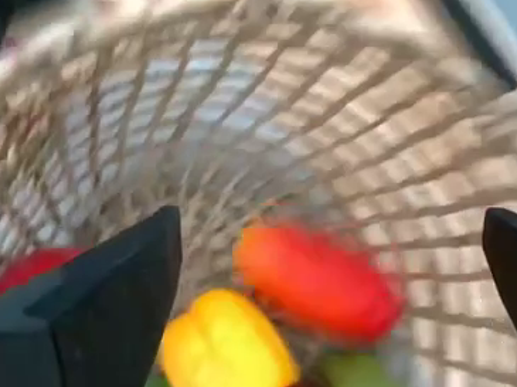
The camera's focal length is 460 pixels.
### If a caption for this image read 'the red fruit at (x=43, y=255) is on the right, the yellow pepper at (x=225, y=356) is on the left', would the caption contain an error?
yes

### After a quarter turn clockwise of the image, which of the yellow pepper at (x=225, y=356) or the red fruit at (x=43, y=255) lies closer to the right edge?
the red fruit

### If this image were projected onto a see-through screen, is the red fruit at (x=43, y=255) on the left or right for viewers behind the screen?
right

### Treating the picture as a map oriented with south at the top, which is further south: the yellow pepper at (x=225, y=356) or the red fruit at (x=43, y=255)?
the red fruit

